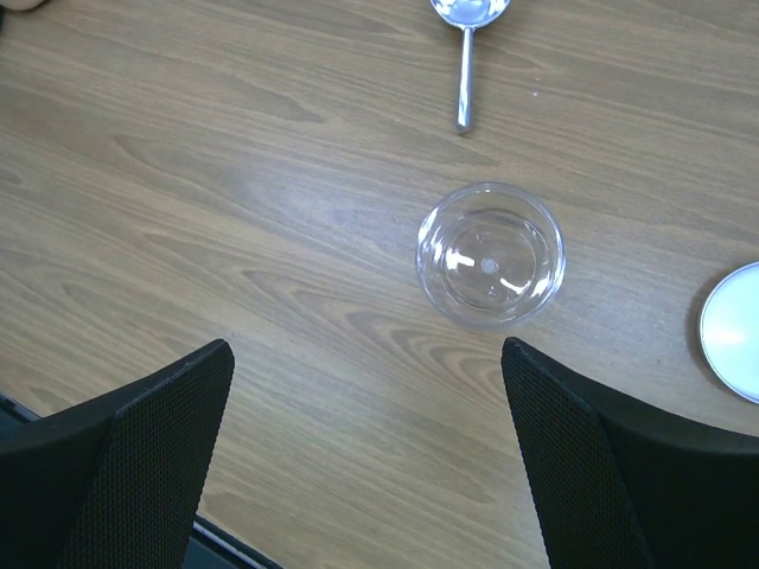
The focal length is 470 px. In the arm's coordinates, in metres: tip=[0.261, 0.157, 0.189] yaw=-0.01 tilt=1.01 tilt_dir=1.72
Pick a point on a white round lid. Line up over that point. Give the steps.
White round lid: at (731, 308)
Spot straight below the gripper: (438, 346)
Offset right in the picture ≈ 0.177 m
Offset up in the picture ≈ 0.020 m
Picture right, in the arm's axes = (cos(yaw), sin(yaw)) = (cos(-0.01), sin(-0.01)) = (1.000, -0.010)
Picture up, in the arm's axes = (-sin(yaw), cos(yaw)) = (0.010, 1.000)
Move = offset right · picture right + offset up · picture up = 0.177 · (1.000, -0.010) + 0.020 · (0.010, 1.000) = (0.177, 0.018) m
New position = tip + move = (0.261, 0.157) + (0.177, 0.018) = (0.438, 0.175) m
Distance to move = √(0.177² + 0.018²) = 0.178 m
Lined up already (within 0.02 m)? 0.178 ≥ 0.02, so no
